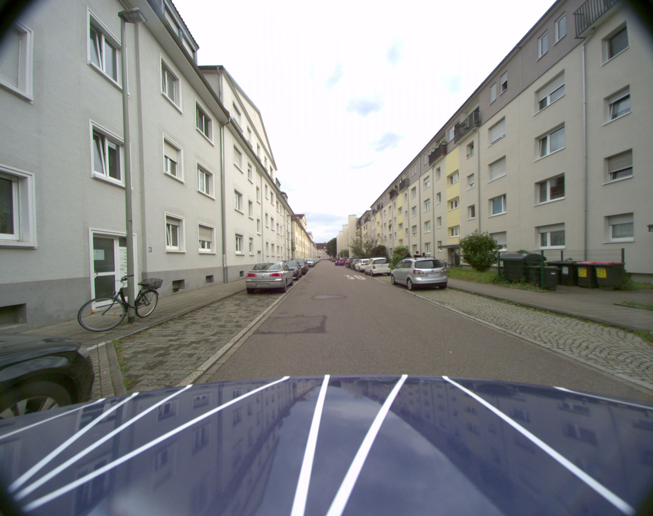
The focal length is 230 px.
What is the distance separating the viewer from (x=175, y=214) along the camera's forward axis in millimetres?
9695

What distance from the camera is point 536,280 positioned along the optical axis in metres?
9.06

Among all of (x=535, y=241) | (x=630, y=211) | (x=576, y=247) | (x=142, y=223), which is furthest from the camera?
(x=535, y=241)

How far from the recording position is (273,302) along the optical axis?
8.86 m

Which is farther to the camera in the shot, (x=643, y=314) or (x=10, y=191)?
(x=643, y=314)

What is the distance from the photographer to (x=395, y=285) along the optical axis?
531 inches

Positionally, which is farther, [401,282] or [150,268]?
[401,282]

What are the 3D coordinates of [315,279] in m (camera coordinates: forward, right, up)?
(17.99, -0.99, -1.47)

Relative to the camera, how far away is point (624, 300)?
742cm

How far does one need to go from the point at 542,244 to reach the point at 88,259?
70.0ft

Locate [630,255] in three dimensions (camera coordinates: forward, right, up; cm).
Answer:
(980, 1295, 20)

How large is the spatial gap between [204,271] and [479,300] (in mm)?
12475

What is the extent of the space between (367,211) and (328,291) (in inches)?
2400

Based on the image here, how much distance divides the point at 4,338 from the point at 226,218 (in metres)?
10.7

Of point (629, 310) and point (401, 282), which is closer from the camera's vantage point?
point (629, 310)

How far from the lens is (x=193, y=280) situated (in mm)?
10753

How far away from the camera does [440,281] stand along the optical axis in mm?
10419

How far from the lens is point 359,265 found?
2526 centimetres

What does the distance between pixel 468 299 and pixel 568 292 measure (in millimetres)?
4024

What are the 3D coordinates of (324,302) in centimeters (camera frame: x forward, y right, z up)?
(870, -13, -158)

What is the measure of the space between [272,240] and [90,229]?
20833 mm

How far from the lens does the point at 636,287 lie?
9.00 metres

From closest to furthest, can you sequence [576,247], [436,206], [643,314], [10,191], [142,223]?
[10,191]
[643,314]
[142,223]
[576,247]
[436,206]
